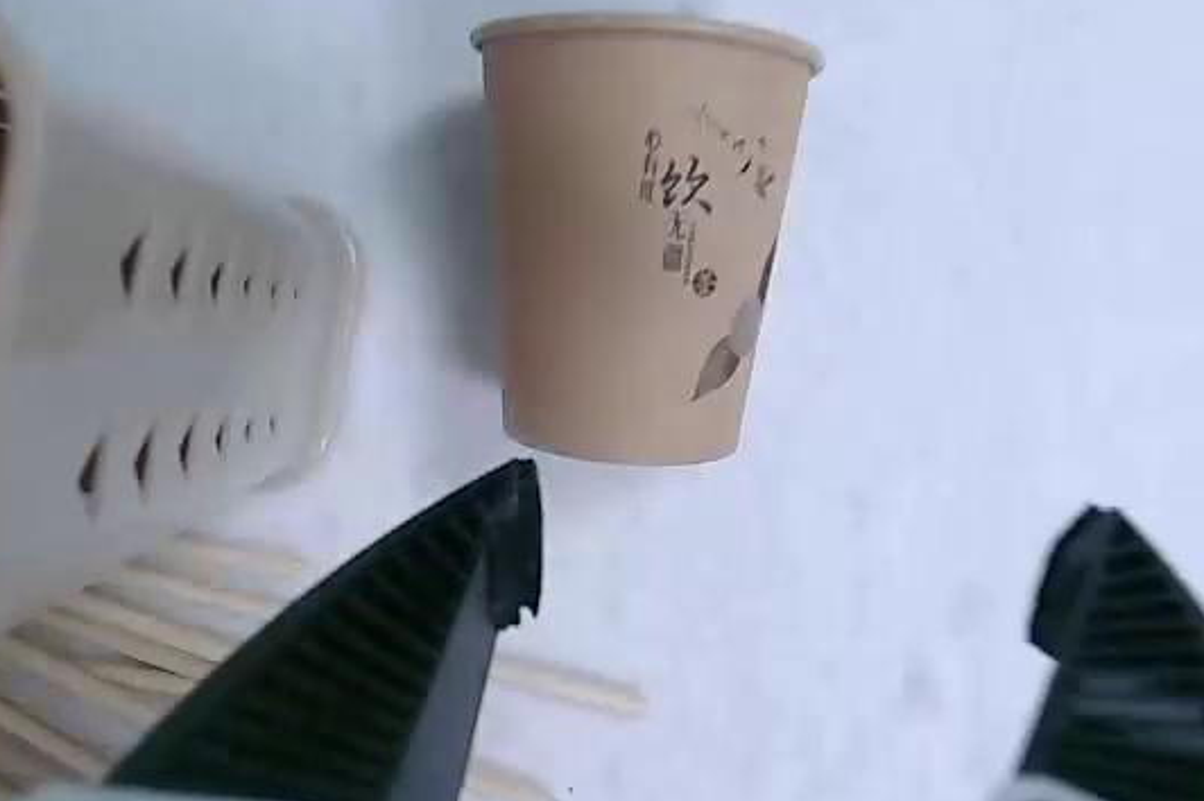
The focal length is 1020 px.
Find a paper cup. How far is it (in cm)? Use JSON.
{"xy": [648, 234], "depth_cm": 19.5}
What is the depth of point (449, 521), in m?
0.12
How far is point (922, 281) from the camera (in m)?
0.26
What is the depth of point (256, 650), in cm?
9.6
